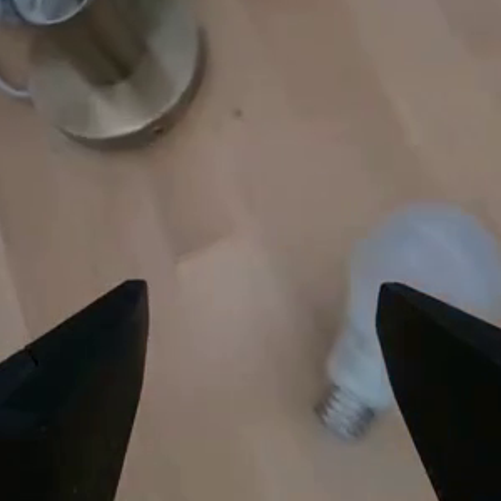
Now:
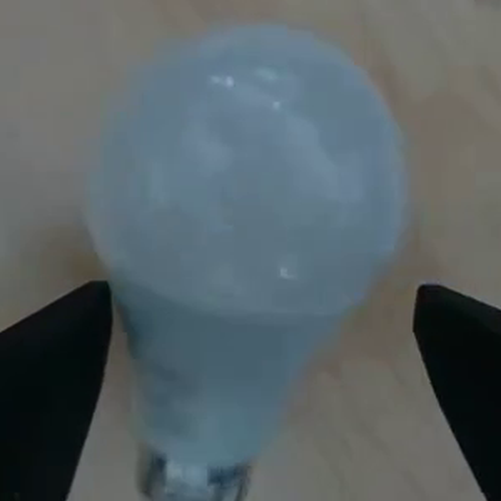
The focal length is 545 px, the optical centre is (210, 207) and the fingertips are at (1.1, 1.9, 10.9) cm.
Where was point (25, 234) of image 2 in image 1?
[286, 283]
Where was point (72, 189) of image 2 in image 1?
[315, 260]
